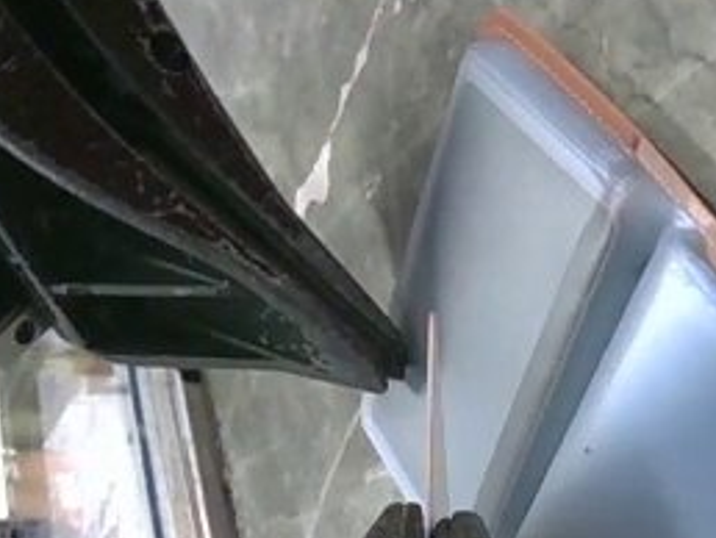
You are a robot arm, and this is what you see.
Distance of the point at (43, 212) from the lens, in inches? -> 9.6
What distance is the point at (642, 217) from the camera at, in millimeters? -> 174
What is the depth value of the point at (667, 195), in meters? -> 0.179
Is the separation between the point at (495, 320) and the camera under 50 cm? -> yes
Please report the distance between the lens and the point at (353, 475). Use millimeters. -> 306
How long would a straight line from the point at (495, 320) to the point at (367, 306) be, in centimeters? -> 3.6
